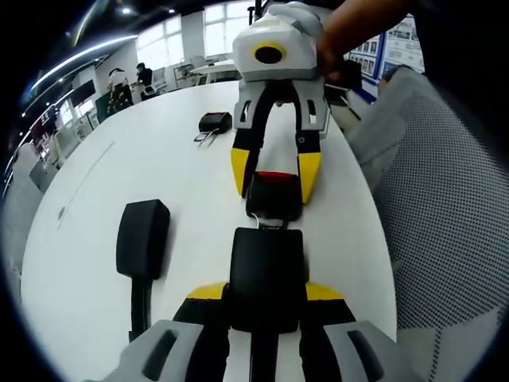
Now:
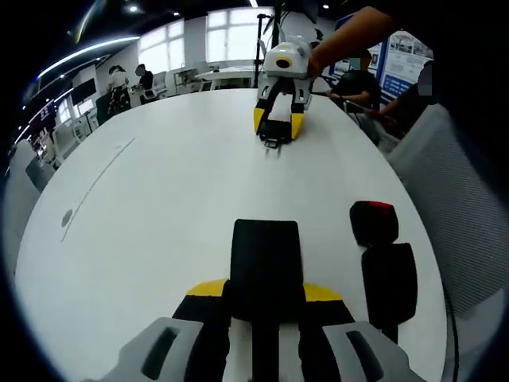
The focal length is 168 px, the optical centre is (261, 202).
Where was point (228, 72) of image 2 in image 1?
[223, 65]
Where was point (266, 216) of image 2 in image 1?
[175, 196]
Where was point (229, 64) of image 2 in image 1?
[227, 57]
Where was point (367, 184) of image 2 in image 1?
hidden
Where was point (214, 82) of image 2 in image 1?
[209, 76]
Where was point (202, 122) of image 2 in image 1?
[167, 118]
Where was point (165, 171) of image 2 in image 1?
[125, 164]
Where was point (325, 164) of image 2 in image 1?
hidden
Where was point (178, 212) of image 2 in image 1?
[123, 196]
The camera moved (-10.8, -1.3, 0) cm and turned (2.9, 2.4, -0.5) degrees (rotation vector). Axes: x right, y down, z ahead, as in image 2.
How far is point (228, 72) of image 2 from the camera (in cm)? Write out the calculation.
Match in image 1: (223, 65)
Lens distortion: too large to triangulate
Depth by eye ~ 141.1 cm
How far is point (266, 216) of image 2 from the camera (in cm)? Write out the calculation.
Match in image 1: (175, 196)
Lens distortion: too large to triangulate
Depth by eye ~ 16.9 cm
